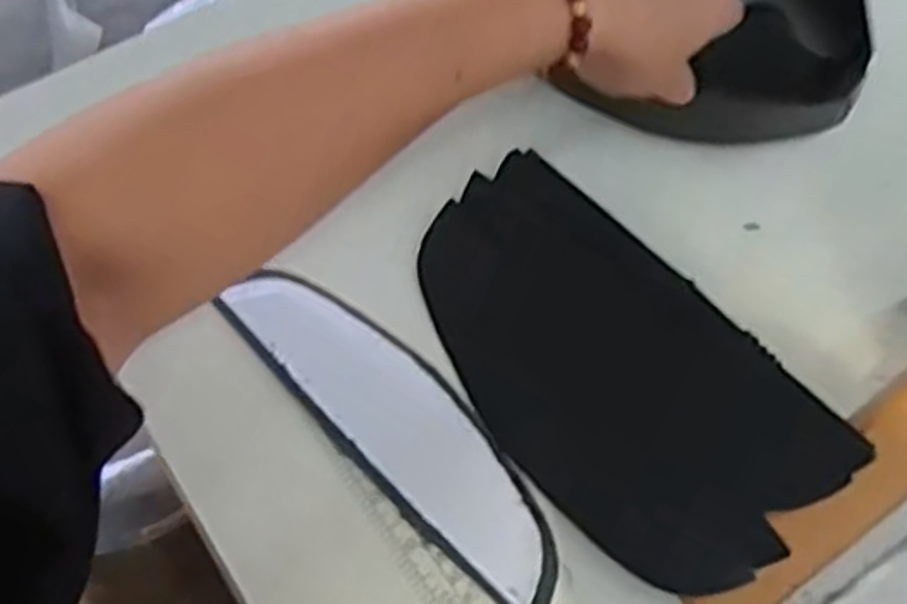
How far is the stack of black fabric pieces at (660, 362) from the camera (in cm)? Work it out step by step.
Opposite edges: (429, 226), (787, 552)
Physical size ~ 22.9 cm
Size in the image = sqrt((787 - 429)**2 + (552 - 226)**2) = 484 px
Focal length ~ 980 px
Distance from the camera = focal length * physical size / size in the image = 980 * 22.9 / 484 = 46.4 cm
